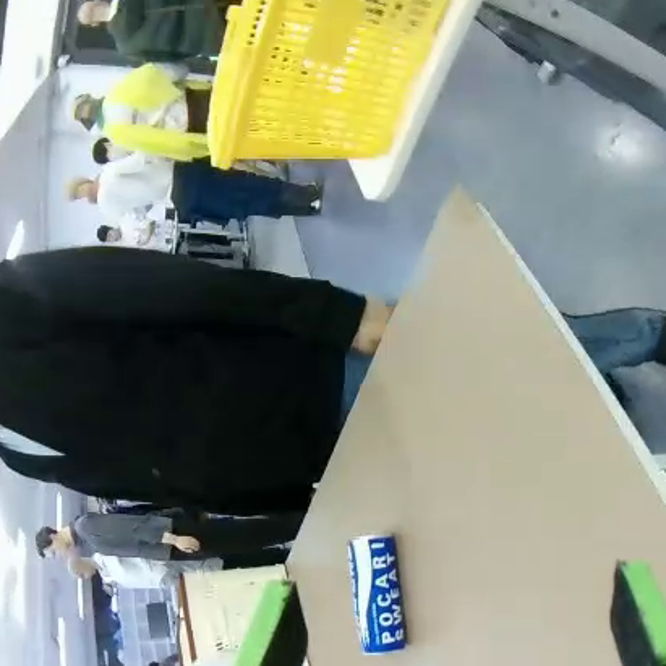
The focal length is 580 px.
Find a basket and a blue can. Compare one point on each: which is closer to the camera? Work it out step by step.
Basket: at (316, 68), depth ≈ 52.3 cm
Blue can: at (370, 553), depth ≈ 60.9 cm
Depths: 52.3 < 60.9
Closer: basket
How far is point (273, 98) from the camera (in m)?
0.530
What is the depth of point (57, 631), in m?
5.222
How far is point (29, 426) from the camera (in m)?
0.731
